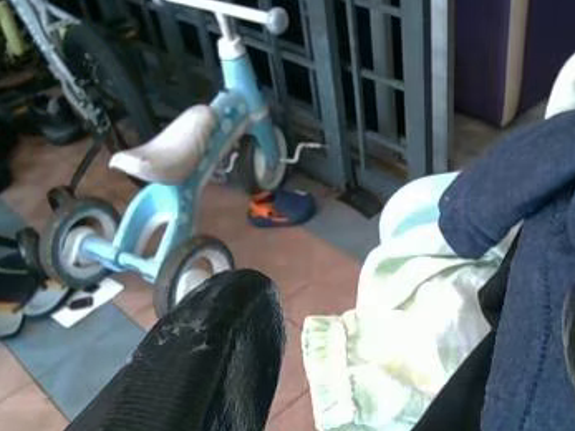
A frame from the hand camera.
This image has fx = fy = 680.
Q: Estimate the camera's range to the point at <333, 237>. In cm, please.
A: 129 centimetres
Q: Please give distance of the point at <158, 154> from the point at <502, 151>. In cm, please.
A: 96 centimetres
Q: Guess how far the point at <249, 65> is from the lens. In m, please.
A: 1.28 metres
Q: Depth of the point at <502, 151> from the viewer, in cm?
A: 25 centimetres
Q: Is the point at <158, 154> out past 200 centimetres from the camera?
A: No
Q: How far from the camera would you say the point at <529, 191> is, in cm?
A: 22 centimetres
